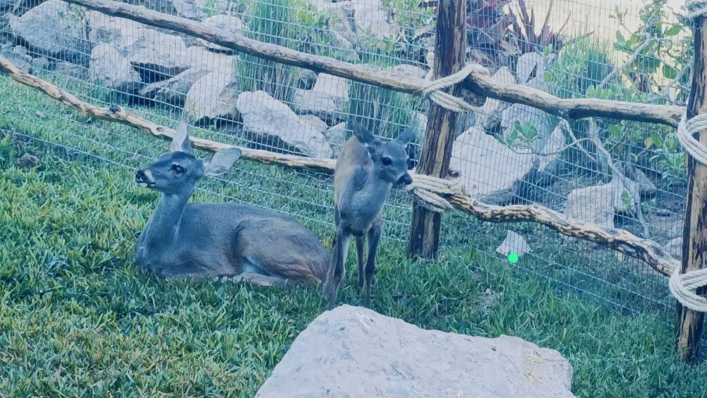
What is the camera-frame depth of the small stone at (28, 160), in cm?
717.6
